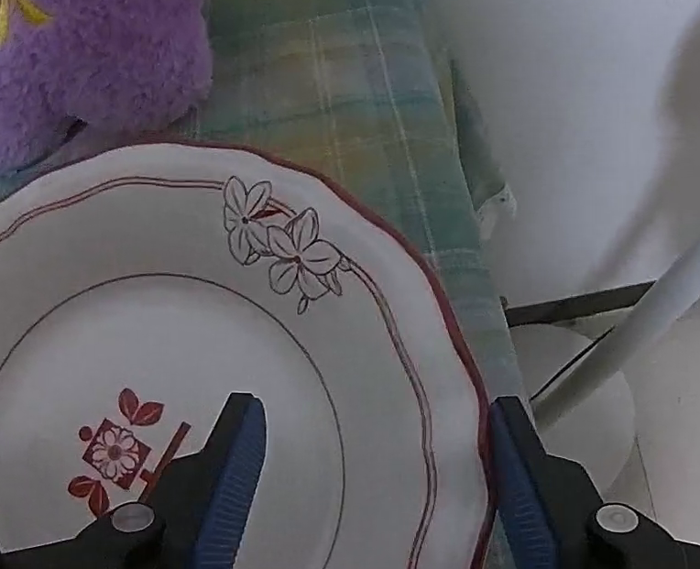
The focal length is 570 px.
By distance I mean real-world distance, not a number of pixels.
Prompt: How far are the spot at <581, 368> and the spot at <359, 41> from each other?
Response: 527 mm

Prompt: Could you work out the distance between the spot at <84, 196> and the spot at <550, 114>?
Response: 407 mm

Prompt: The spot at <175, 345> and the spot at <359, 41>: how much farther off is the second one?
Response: 62 mm

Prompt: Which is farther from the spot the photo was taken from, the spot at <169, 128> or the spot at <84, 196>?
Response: the spot at <169, 128>

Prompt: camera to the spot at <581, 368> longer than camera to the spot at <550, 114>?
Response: yes

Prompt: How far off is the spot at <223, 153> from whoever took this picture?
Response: 153 mm

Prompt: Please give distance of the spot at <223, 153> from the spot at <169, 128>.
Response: 66 mm

